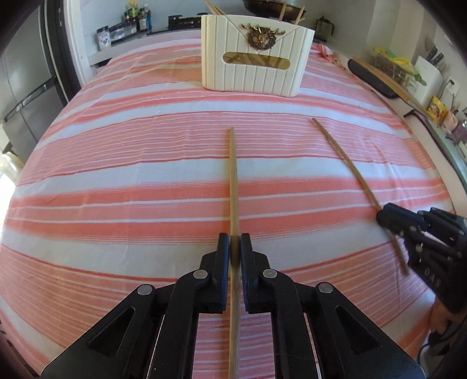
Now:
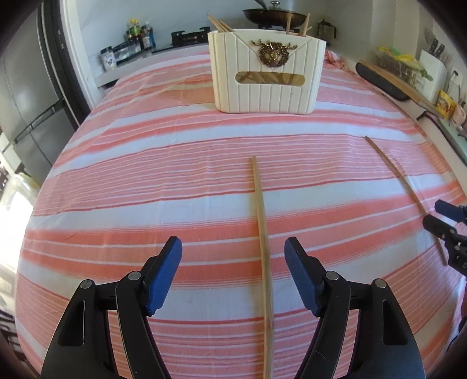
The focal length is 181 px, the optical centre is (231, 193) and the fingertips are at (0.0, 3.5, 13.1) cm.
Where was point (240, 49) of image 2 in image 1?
[230, 31]
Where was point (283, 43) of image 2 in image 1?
[271, 28]
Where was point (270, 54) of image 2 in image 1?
[258, 37]
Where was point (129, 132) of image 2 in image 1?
[117, 104]
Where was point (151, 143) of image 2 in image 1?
[136, 114]
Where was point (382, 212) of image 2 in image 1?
[356, 190]
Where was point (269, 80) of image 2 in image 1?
[255, 62]
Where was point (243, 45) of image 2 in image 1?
[233, 27]
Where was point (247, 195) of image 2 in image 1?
[222, 161]
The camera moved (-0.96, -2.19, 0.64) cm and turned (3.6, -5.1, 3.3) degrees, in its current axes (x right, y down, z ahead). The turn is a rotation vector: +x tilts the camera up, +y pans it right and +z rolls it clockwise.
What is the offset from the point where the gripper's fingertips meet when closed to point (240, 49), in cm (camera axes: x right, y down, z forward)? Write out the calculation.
In image 1: (230, 31)
Lens distortion: too large to triangulate
Estimated depth ≈ 17.0 cm
Right of the camera ≈ 1.1 cm
Down from the camera ≈ -17.8 cm
From the fingertips = (right, down, depth) - fingertips = (1.1, -17.8, 17.0) - (0.0, 3.5, 13.1) = (1.1, -21.3, 3.9) cm
Between the fingers? no
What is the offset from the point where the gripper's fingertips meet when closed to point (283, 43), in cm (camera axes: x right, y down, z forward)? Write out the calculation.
In image 1: (271, 28)
Lens distortion: too large to triangulate
Estimated depth ≈ 15.8 cm
Right of the camera ≈ 6.3 cm
Down from the camera ≈ -18.5 cm
From the fingertips = (right, down, depth) - fingertips = (6.3, -18.5, 15.8) - (0.0, 3.5, 13.1) = (6.3, -22.0, 2.7) cm
Between the fingers? no
